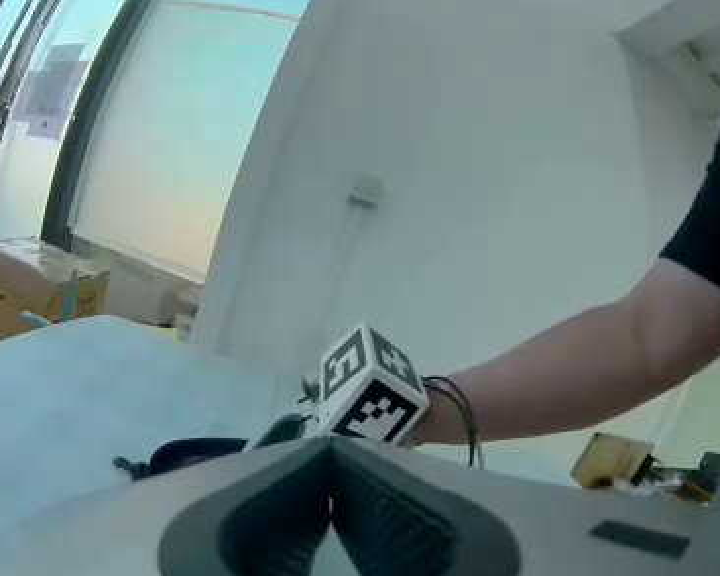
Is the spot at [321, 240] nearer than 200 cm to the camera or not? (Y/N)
Y
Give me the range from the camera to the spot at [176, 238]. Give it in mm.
Around 1172 mm.
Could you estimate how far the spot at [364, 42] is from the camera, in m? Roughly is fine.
Around 0.80 m.
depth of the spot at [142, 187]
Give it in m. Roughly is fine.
Roughly 1.12 m from the viewpoint.
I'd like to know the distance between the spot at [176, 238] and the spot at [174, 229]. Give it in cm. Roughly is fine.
About 5 cm apart.
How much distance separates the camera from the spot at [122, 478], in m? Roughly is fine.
That's 0.24 m.
